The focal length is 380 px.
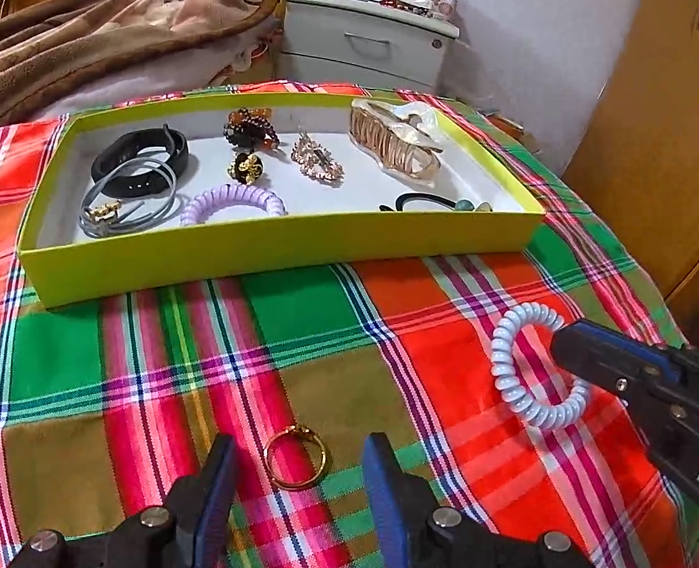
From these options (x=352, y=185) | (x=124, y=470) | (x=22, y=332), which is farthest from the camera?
(x=352, y=185)

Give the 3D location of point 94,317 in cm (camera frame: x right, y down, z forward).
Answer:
(-10.6, 1.1, 13.4)

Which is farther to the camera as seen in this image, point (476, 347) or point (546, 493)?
point (476, 347)

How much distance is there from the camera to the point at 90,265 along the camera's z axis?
0.413ft

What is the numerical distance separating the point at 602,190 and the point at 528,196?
107.0 centimetres

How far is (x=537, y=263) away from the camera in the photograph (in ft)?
0.768

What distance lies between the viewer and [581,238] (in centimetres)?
28.0

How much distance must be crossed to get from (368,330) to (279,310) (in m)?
0.039

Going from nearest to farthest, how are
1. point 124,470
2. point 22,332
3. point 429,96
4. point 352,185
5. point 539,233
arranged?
point 124,470 < point 22,332 < point 352,185 < point 539,233 < point 429,96

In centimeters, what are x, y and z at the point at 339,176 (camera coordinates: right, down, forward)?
(-0.5, -6.8, 23.8)

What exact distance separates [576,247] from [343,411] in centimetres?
24.1

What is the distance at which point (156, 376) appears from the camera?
4.89 inches

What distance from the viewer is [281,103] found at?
10.12 inches

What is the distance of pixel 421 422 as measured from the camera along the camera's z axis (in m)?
0.137

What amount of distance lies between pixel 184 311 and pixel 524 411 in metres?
0.140

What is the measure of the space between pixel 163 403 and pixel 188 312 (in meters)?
0.042

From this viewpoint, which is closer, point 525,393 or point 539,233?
point 525,393

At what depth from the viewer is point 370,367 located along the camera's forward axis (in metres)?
0.149

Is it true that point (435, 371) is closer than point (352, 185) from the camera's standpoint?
Yes

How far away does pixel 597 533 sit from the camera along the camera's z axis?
11.6cm

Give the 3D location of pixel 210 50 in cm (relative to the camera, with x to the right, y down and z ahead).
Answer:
(-22.4, -42.9, 55.9)

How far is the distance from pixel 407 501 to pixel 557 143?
4.925 feet

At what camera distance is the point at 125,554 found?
1.98 inches
